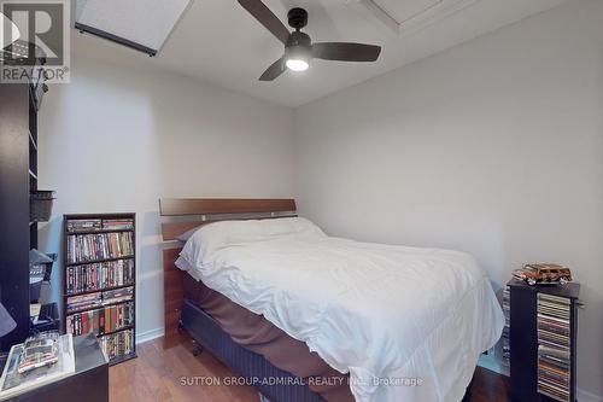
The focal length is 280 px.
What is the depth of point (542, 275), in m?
1.746
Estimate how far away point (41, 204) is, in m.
1.653
